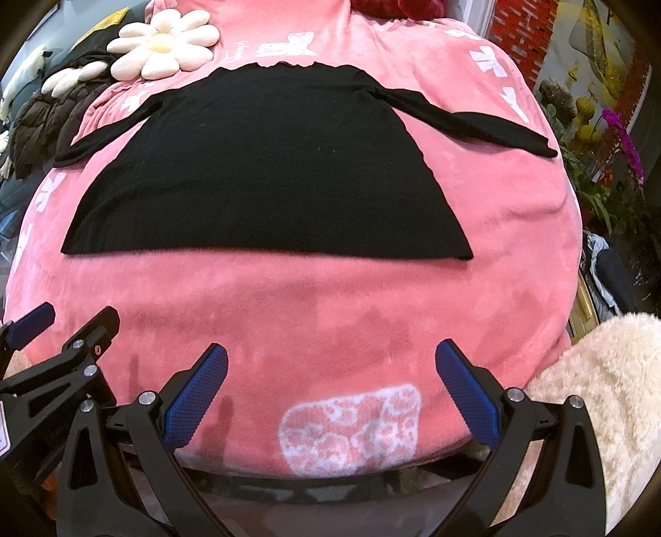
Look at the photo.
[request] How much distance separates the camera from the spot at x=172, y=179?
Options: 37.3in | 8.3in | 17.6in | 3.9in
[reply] 8.3in
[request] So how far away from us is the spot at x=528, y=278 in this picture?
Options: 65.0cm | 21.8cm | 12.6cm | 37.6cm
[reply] 21.8cm
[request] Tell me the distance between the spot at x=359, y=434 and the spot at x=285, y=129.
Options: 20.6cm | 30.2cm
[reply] 30.2cm
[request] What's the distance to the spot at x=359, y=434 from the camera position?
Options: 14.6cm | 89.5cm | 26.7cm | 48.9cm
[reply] 14.6cm
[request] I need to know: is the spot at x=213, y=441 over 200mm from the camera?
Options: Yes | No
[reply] No
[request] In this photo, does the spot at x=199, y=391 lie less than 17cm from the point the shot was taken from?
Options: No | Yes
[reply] Yes
